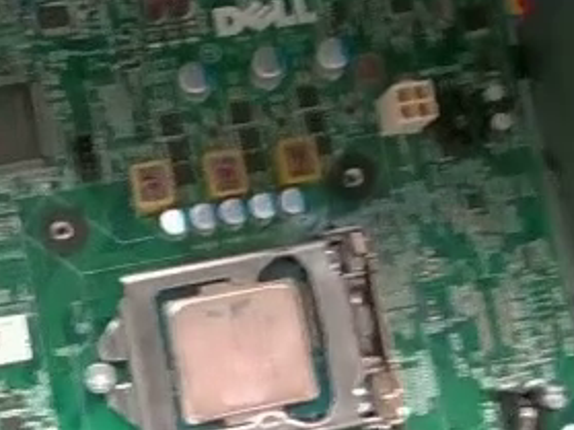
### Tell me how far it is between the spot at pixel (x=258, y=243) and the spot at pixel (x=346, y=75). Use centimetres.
5.0

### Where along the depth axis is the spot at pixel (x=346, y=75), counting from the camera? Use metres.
0.217

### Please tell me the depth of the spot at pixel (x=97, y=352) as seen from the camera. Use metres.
0.195

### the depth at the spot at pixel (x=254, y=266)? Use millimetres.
199

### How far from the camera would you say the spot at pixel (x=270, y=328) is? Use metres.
0.197

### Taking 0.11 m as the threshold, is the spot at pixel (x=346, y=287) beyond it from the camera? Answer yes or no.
yes

